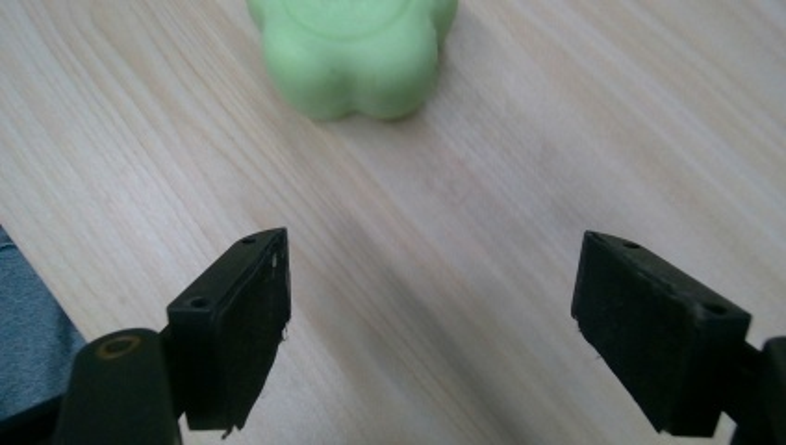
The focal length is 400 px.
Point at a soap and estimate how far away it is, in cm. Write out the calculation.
Position in the image: (353, 50)
Endpoints: (266, 60), (438, 60)
Apparent size = 438 - 266 = 172 px
Physical size ≈ 5.0 cm
Distance = focal length * physical size / apparent size = 400 * 5.0 / 172 = 11.6 cm
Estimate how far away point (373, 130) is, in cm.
13.9
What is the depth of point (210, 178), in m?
0.138
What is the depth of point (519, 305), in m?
0.130
